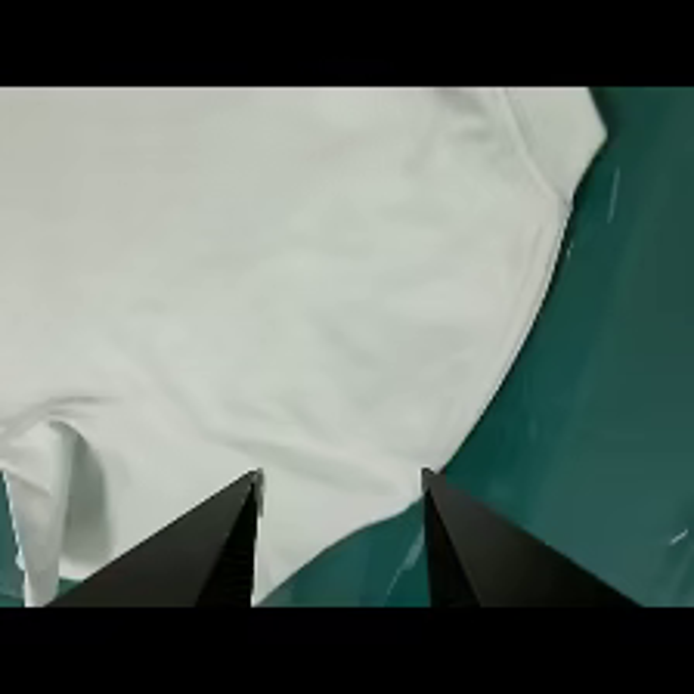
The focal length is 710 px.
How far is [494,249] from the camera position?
27.7 centimetres

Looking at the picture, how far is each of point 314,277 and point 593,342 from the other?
115mm

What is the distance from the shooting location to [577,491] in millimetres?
314

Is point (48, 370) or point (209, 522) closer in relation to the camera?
point (209, 522)

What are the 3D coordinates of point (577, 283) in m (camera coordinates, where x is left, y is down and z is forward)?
(-0.107, -0.040, 0.276)

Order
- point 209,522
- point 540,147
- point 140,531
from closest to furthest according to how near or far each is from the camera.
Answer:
point 209,522
point 540,147
point 140,531

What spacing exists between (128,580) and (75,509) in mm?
291

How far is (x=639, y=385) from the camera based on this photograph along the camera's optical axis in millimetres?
288

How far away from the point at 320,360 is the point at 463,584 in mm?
190

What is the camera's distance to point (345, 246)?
288 mm

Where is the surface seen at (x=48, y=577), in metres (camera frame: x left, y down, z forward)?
(0.143, 0.109, 0.403)

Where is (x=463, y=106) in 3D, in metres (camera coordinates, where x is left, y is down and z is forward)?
(-0.059, -0.101, 0.257)

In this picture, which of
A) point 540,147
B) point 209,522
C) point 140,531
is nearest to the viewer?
point 209,522

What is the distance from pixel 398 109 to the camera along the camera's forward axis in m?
0.262

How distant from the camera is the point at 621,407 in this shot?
29.3 cm

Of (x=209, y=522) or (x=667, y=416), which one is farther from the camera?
(x=667, y=416)

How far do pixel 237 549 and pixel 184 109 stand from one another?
20.0 centimetres

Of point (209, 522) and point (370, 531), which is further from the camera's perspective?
point (370, 531)

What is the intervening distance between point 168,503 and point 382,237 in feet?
0.584

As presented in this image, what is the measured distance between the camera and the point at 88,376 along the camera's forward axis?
0.345 m

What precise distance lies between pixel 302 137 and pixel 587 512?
203 mm

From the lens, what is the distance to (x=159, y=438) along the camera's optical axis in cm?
35.1

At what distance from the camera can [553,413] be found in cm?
30.1
